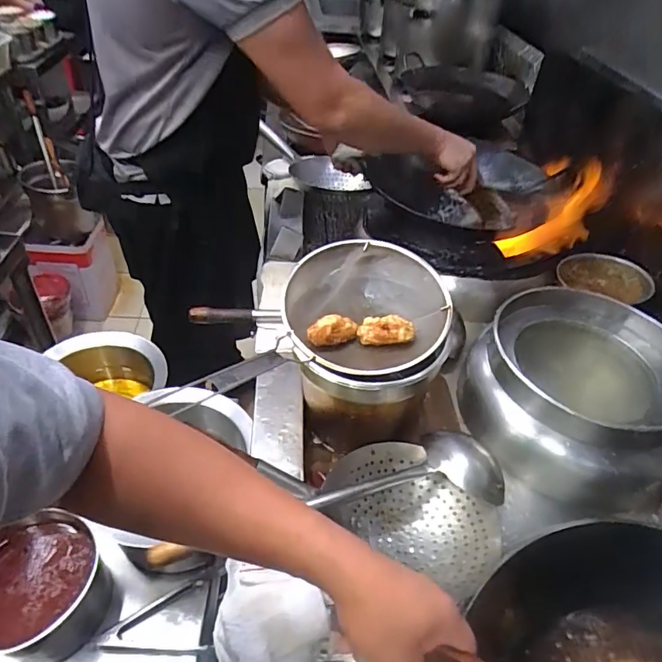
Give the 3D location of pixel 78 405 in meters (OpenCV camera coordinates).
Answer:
(-0.161, 0.048, 0.312)

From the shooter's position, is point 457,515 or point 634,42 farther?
point 634,42

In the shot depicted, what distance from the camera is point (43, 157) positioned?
1432 millimetres

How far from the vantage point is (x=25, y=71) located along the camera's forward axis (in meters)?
1.249

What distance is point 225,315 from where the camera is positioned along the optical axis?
2.864ft

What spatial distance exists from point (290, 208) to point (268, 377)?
0.473m

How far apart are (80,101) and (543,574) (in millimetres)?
1826

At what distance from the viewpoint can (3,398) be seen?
10.31 inches

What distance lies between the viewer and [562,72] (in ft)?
3.118

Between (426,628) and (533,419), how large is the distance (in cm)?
48.9

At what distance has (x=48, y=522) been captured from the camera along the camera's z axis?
0.766 metres

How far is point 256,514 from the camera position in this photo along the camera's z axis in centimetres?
34.1

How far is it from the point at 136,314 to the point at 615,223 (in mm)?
1712

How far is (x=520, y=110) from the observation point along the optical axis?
1204 millimetres

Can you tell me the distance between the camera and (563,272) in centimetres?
97.9

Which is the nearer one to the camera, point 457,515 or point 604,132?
point 457,515

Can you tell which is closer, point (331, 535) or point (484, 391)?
point (331, 535)

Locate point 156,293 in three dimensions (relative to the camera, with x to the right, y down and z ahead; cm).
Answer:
(-36.1, -7.8, 101.6)

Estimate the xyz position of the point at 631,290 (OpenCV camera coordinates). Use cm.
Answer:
(56.7, -7.7, 92.4)

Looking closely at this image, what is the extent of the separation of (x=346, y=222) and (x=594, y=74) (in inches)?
24.41

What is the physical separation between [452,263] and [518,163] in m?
0.336

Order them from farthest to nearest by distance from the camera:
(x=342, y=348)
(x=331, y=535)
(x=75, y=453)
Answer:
(x=342, y=348), (x=331, y=535), (x=75, y=453)

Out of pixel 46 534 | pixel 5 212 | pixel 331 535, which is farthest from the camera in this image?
pixel 5 212
